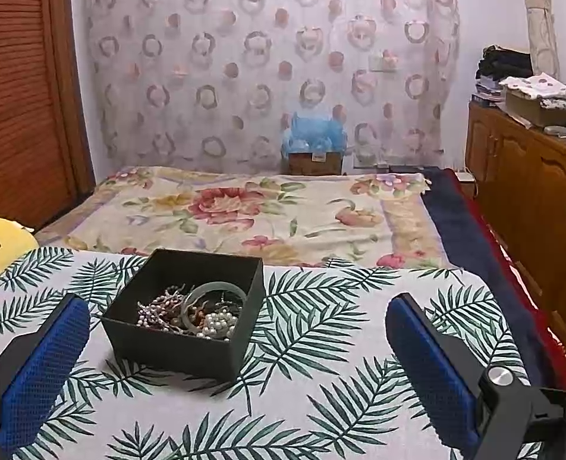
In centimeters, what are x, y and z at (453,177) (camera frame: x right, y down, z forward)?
(72.8, -20.7, 142.6)

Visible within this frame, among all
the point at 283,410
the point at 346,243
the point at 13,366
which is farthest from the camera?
the point at 346,243

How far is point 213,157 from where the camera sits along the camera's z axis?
7.411ft

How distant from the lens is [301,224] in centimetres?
119.5

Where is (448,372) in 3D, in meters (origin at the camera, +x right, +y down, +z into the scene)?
(0.040, 0.034, 0.077)

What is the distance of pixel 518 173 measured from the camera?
1.513 m

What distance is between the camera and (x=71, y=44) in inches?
70.28

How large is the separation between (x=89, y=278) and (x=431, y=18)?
2.164m

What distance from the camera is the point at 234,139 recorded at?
7.219 feet

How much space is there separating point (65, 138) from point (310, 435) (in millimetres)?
1455

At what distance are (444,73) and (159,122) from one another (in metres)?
1.807

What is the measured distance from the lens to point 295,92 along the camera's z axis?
2071 mm

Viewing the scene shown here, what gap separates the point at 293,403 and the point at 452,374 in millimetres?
248

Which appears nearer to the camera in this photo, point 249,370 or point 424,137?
point 249,370

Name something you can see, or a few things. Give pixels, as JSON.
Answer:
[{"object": "jewelry", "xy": [201, 313]}]

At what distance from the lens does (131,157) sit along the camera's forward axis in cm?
228.7

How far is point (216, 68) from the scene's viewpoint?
2.002m

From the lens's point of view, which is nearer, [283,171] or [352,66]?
[352,66]
